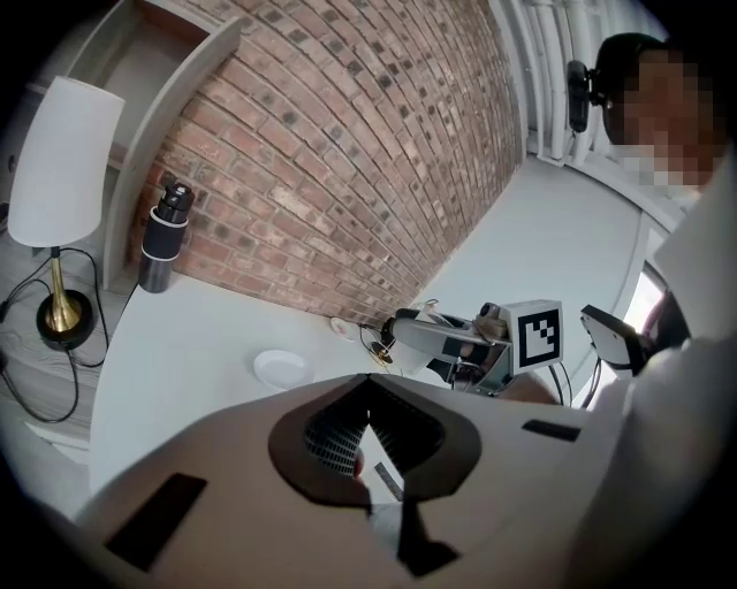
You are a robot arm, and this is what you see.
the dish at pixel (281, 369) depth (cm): 40.6
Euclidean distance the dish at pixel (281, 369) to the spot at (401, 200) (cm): 71.7
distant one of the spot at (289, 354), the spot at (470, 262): spot at (470, 262)
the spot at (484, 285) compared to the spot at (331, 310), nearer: spot at (331, 310)
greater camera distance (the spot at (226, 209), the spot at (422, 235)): spot at (422, 235)
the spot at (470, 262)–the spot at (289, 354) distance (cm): 118.4
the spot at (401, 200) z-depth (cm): 64.6
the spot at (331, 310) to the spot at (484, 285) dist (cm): 95.8
